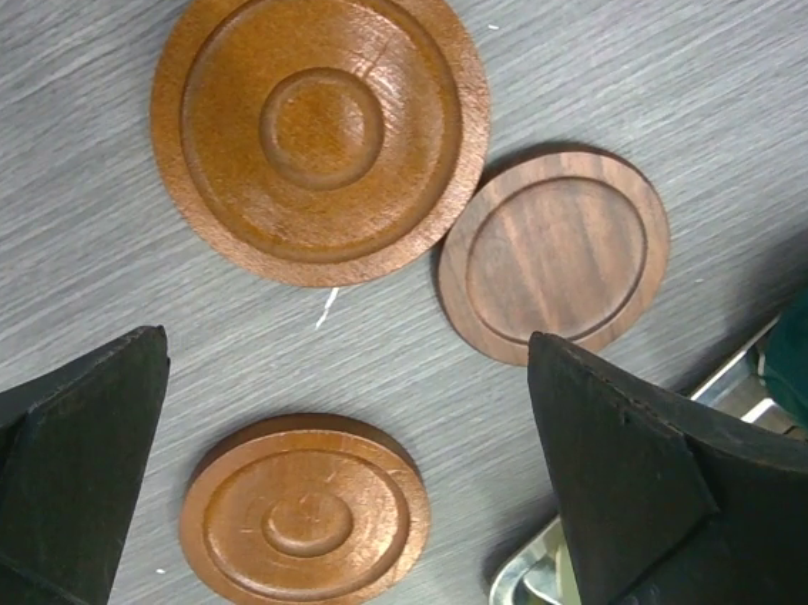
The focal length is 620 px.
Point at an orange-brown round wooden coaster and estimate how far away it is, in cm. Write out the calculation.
Pixel: (319, 100)
Opposite edges: (151, 116), (488, 116)
Size in the image = 488 - 151 = 337 px
Real size ≈ 10.7 cm
Depth = focal length * real size / size in the image = 620 * 10.7 / 337 = 19.7 cm
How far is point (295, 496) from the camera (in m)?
0.26
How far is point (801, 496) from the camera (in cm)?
5.8
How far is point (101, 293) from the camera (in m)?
0.23
